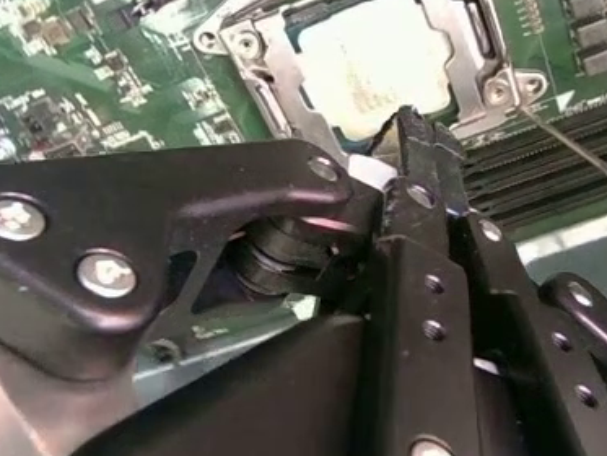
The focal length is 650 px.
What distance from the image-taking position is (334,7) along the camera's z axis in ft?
0.638

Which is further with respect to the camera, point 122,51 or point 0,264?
point 122,51

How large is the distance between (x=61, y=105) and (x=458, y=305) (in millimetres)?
182

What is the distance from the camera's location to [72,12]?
207mm

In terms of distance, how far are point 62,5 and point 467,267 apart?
0.161 meters

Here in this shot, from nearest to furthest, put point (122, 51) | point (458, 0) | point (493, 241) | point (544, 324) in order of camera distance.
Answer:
point (544, 324), point (493, 241), point (458, 0), point (122, 51)

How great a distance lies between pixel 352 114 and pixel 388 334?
144 millimetres

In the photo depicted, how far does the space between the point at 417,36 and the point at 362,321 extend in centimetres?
13.3

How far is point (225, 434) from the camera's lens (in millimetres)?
65

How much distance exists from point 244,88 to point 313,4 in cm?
3.9

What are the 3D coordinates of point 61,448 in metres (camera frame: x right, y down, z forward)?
(-0.023, 0.021, 0.065)

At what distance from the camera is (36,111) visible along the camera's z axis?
23.0 cm

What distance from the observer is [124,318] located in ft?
0.226

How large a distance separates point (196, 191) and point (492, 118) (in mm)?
152

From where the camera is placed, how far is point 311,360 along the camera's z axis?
0.078 metres

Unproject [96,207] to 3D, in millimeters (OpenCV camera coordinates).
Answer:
(-24, -3, 80)

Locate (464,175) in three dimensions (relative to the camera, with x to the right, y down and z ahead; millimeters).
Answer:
(59, -19, 231)

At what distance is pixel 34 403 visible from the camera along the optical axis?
0.068 m

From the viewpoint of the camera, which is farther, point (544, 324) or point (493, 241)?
point (493, 241)

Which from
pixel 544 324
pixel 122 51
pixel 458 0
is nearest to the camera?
pixel 544 324

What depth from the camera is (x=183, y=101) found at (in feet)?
0.733

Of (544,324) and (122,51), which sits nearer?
(544,324)

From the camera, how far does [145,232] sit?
80 millimetres
